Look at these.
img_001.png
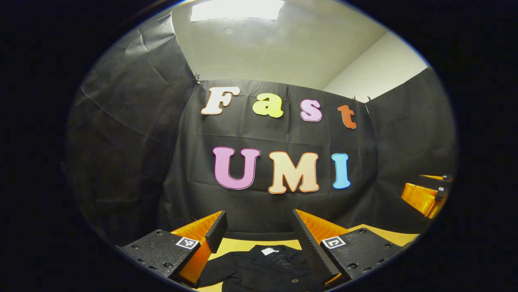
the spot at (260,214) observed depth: 71.7 cm
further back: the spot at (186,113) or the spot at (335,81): The spot at (335,81)
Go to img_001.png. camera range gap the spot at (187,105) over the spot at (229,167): 14.9 cm
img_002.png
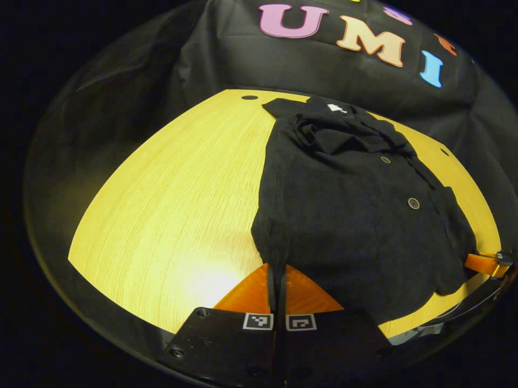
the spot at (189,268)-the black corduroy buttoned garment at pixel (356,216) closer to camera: The spot at (189,268)
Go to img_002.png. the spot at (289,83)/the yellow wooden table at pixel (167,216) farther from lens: The spot at (289,83)
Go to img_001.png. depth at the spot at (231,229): 67.5 cm
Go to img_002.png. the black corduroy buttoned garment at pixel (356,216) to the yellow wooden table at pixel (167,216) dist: 20.9 cm
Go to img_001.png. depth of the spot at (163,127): 67.1 cm
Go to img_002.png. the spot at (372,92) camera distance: 54.9 cm
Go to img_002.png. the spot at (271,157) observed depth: 23.3 cm
